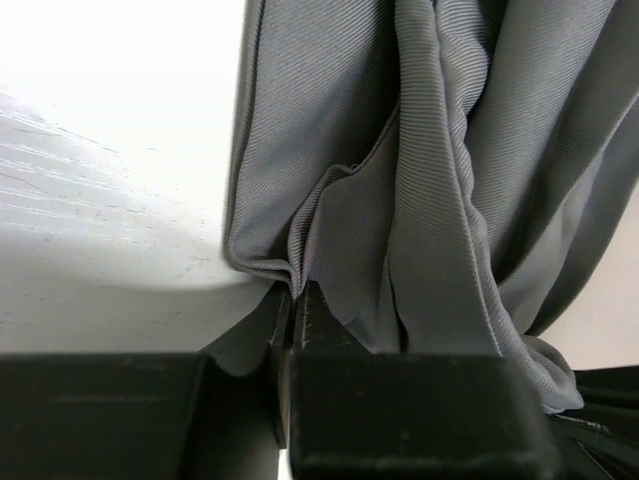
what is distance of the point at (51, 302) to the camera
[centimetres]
Approximately 9.4 centimetres.

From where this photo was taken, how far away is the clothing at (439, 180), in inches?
Approximately 4.8 inches.

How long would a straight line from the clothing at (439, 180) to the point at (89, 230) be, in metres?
Approximately 0.098 metres.

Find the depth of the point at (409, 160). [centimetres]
Approximately 12.6 centimetres.

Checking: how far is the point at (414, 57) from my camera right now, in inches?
Approximately 4.6 inches.

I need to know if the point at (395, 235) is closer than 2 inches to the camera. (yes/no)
No.

